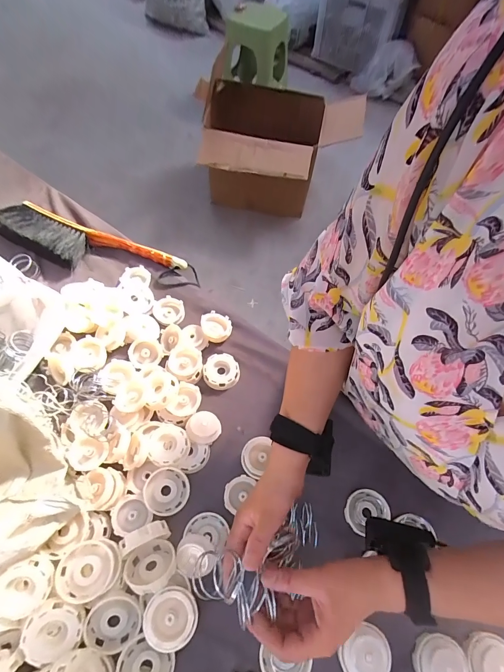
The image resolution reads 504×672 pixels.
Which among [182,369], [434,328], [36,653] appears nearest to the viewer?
[434,328]

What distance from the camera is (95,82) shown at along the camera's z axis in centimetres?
109.9

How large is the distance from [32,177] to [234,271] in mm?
597

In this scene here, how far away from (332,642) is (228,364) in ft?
1.228

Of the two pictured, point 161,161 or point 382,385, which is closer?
point 382,385

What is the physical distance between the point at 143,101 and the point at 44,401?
96.7cm

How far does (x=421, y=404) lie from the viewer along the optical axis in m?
0.254

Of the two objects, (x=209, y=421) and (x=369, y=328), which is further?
(x=209, y=421)

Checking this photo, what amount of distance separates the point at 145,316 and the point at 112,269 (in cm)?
12.8

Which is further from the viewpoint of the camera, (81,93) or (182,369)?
(81,93)

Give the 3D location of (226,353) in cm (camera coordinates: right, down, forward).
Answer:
(-4.3, 3.2, 57.1)

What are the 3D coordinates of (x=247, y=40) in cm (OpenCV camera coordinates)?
(-1.0, -70.2, 86.8)

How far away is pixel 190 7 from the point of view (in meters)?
1.098

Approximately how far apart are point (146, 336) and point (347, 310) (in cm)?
35.1

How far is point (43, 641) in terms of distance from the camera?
1.142 feet

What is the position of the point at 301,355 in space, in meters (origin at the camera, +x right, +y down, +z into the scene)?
(0.053, 0.023, 0.355)

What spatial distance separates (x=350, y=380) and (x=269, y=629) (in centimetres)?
24.0

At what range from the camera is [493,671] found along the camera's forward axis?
0.352m

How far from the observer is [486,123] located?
0.168 meters

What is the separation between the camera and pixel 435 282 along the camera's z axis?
222mm

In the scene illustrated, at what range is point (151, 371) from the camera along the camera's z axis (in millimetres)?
541

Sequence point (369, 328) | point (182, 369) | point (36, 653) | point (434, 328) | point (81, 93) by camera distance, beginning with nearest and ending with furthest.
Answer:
1. point (434, 328)
2. point (369, 328)
3. point (36, 653)
4. point (182, 369)
5. point (81, 93)

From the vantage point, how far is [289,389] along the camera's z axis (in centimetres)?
34.7
